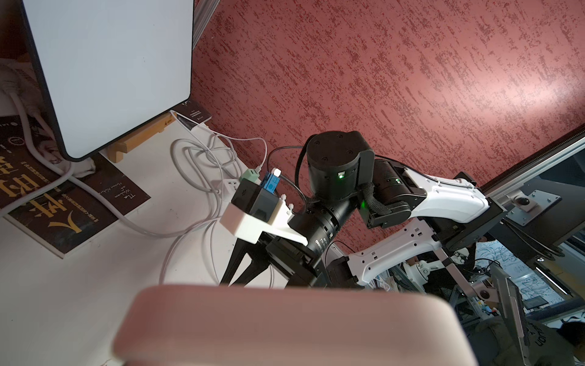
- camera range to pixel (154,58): 0.415 meters
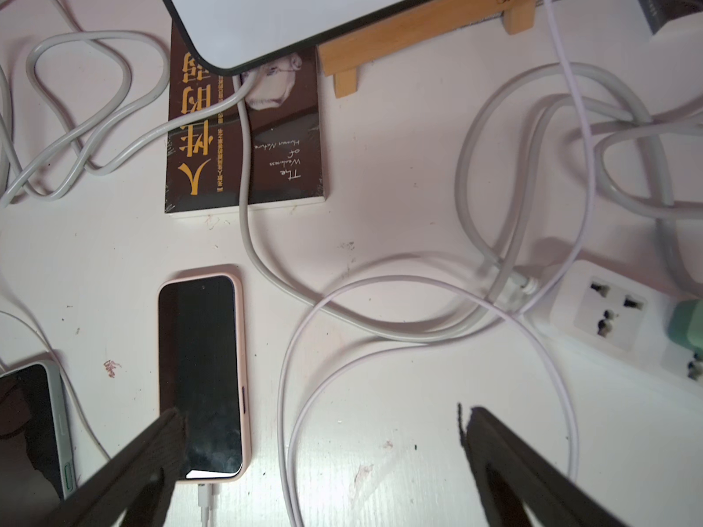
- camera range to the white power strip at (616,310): 0.203 meters
